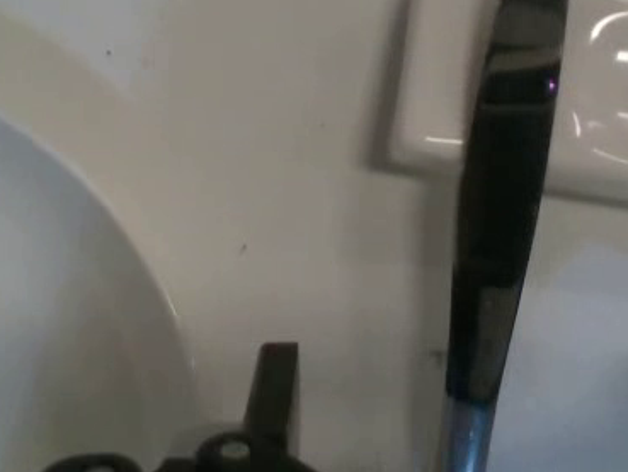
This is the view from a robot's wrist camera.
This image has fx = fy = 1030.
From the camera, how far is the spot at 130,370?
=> 230 millimetres.
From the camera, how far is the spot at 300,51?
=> 238 millimetres.
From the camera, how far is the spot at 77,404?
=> 234 millimetres.
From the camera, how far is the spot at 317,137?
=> 238 millimetres.
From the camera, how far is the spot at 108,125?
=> 241 millimetres.
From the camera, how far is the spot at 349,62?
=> 237 millimetres.
